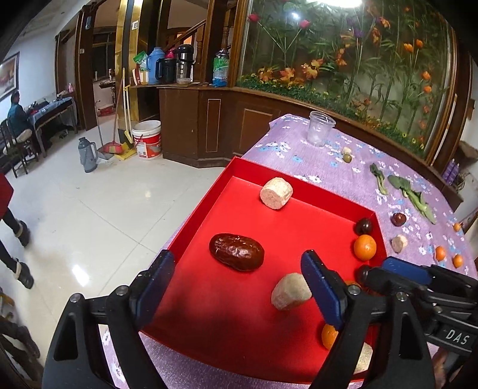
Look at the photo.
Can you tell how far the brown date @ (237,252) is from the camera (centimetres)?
15.5 centimetres or so.
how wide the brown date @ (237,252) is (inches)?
1.2 inches
